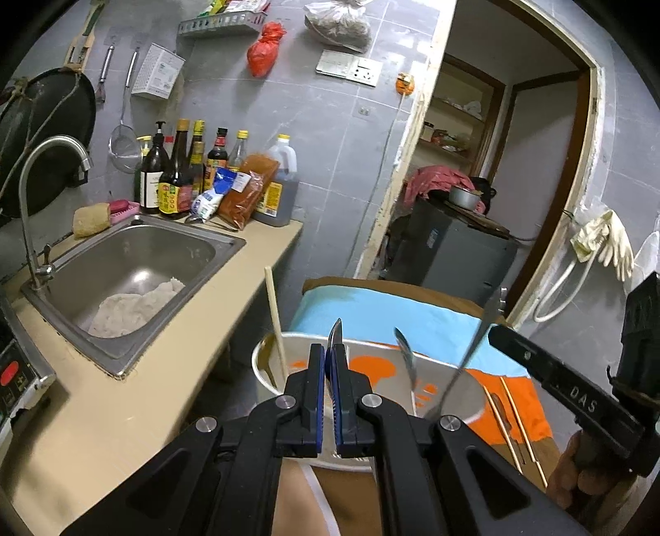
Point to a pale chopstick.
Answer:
(274, 313)

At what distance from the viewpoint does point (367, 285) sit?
0.512 metres

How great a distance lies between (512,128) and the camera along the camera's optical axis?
1175mm

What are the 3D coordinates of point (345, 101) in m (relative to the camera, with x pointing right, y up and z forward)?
(0.054, 0.512, 0.560)

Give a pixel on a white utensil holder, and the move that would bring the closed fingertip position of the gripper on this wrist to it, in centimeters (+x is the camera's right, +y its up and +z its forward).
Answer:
[264, 363], offset (-4.4, -2.0, 4.5)

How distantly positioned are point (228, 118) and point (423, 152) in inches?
64.41

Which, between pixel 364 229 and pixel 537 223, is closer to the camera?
pixel 364 229

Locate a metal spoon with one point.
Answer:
(336,333)

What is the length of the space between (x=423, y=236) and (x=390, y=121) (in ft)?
2.646

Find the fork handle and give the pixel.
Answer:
(474,351)

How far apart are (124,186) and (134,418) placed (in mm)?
667

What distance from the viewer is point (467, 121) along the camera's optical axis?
1496 millimetres

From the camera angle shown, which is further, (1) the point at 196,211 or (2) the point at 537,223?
(2) the point at 537,223

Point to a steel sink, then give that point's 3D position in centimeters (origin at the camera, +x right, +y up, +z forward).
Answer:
[136, 264], at (-49.8, 6.1, 53.1)

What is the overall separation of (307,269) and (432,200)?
108.3 centimetres

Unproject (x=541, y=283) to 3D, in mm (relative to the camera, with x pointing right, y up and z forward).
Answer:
(855, 15, 740)

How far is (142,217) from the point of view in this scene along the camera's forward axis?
53.5 cm

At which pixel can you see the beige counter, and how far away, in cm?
[124, 412], 17.7 cm

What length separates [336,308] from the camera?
42.2 centimetres

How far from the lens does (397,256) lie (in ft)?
5.440

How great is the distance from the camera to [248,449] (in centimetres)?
5.5

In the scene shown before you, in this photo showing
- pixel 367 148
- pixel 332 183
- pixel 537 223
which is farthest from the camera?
pixel 537 223

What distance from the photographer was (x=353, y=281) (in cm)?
52.2
